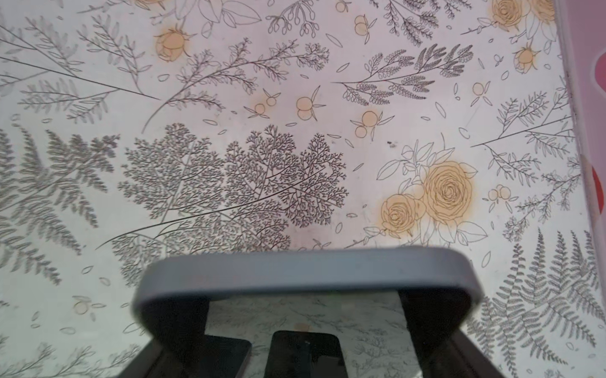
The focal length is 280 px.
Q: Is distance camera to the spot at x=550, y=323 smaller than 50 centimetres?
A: Yes.
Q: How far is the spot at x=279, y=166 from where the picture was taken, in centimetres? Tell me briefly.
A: In this image, the depth of the spot at x=279, y=166 is roughly 19.4 centimetres.
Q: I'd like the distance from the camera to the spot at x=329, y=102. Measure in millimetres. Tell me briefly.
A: The z-distance from the camera to the spot at x=329, y=102 is 195 millimetres.
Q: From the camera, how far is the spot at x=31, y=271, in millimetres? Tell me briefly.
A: The spot at x=31, y=271 is at a depth of 180 millimetres.
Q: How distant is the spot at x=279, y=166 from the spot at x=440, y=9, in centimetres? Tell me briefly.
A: The estimated distance from the spot at x=279, y=166 to the spot at x=440, y=9 is 16.4 centimetres.
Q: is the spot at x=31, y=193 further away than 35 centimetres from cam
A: No.
